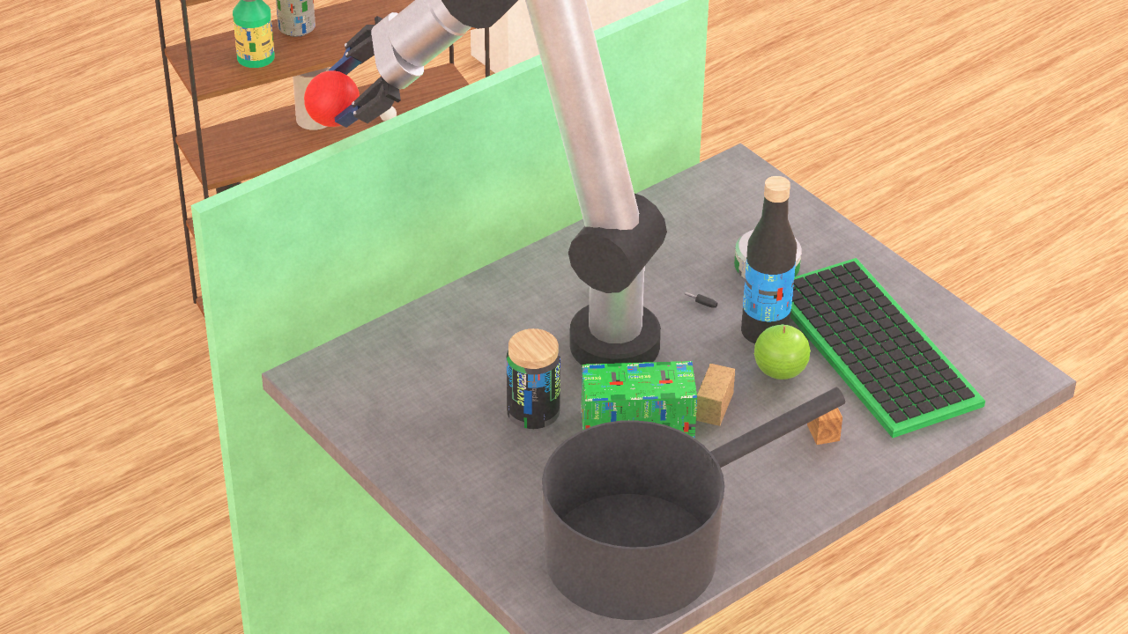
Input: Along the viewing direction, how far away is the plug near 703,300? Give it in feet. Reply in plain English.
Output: 9.6ft, roughly.
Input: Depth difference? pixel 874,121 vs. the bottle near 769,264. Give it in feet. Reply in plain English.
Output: Pixel 874,121 is 6.7ft farther back.
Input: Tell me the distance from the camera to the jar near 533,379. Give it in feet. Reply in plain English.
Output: Looks like 8.8ft.
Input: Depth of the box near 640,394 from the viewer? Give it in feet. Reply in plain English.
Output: It's roughly 8.8ft from the lens.
